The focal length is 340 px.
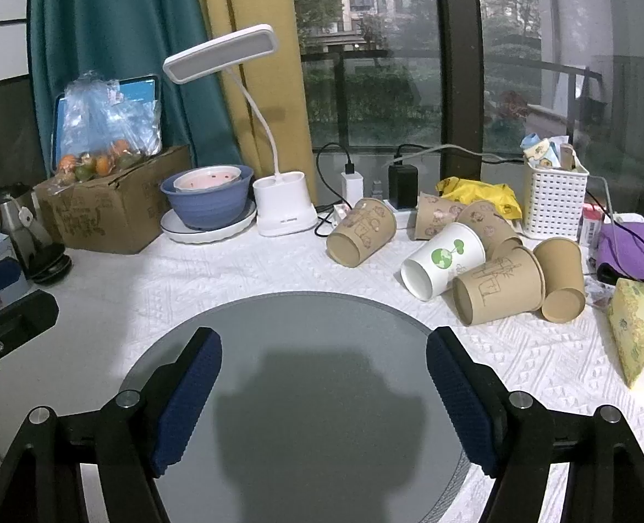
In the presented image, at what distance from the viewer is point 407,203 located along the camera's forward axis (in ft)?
1.748

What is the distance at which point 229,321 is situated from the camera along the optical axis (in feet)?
1.184

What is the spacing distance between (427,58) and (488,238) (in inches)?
15.64

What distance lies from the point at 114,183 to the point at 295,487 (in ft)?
1.535

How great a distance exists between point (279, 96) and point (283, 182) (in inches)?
5.79

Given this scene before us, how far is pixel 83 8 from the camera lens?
0.448m

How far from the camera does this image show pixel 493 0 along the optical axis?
0.432 metres

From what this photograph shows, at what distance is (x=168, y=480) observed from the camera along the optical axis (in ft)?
0.638

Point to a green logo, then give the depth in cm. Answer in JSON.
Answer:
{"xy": [442, 260], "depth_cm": 34.7}

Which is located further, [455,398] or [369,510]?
[369,510]

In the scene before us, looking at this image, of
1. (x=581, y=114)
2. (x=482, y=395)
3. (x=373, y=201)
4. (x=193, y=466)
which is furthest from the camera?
(x=581, y=114)

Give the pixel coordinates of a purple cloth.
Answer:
[630,254]

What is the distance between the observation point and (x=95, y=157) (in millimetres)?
463

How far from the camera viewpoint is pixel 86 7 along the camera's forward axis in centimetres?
44.7

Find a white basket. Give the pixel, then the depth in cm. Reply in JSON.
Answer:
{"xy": [554, 199], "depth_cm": 41.6}

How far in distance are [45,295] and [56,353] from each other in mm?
279

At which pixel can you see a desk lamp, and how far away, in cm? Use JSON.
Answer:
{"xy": [282, 205], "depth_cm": 56.6}

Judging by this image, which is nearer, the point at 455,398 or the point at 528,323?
the point at 455,398

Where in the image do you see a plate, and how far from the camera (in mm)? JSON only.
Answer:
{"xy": [209, 235], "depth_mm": 519}

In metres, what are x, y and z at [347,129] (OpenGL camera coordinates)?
(0.052, 0.268, -0.653)

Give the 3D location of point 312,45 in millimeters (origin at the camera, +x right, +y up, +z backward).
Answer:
(-19, 421, -569)

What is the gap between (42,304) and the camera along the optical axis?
4.64 inches
